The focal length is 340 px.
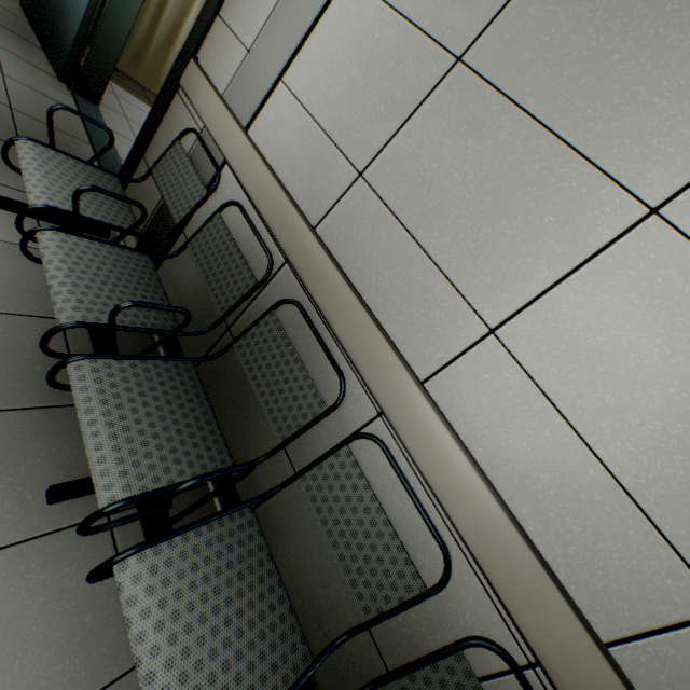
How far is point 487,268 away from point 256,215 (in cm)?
116

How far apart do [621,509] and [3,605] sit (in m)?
1.75

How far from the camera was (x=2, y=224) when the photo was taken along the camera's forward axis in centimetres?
182

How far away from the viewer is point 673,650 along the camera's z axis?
0.82 metres

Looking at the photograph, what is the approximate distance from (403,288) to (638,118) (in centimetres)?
77

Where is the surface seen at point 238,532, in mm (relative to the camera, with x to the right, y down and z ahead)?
(-356, 627, 1157)

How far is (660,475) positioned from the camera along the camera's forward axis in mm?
846

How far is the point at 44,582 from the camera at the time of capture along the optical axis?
1102mm

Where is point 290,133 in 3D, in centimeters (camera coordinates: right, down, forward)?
(-26, -99, 162)

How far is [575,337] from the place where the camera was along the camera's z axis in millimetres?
958

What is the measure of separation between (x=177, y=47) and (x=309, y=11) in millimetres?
3632

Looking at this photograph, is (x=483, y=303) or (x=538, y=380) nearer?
(x=538, y=380)

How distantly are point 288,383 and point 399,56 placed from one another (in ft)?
4.38

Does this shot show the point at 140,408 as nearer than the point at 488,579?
No

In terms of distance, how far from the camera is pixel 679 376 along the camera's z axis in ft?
2.75

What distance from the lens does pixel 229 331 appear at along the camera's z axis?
69.9 inches

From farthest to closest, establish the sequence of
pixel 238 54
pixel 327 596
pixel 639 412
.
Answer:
pixel 238 54
pixel 327 596
pixel 639 412

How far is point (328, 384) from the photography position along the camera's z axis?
1.41 meters

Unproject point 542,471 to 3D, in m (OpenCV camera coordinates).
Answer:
(0.56, 0.36, 0.98)

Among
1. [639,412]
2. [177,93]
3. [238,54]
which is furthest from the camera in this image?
[177,93]

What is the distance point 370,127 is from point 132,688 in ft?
6.93

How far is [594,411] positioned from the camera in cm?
92

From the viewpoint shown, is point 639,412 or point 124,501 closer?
point 639,412
